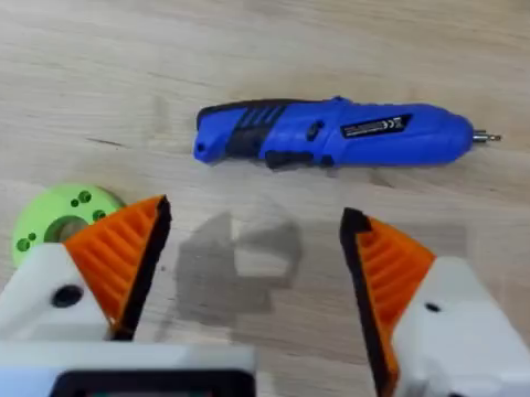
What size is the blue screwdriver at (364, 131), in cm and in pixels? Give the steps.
Actual size ≈ 19.8 cm
Endpoints: (195, 135), (473, 129)
Size in the image = √((473 − 195)² + (135 − 129)²) = 278 px
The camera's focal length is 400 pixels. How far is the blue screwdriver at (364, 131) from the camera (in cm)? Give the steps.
Depth = focal length × actual size / size in the image = 400 × 19.8 / 278 = 28.5 cm
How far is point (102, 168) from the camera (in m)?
0.332
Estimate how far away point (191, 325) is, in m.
0.308
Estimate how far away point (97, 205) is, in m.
0.306
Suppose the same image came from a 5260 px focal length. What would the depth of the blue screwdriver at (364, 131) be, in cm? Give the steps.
Depth = focal length × actual size / size in the image = 5260 × 19.8 / 278 = 374.6 cm
